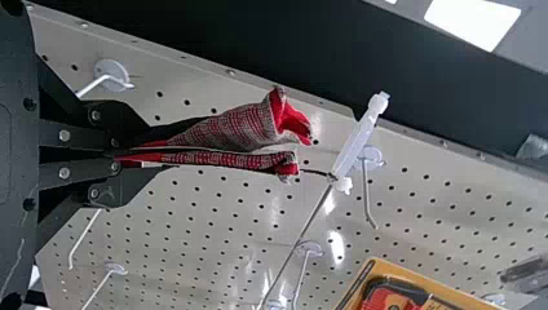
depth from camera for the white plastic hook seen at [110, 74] 0.279 metres
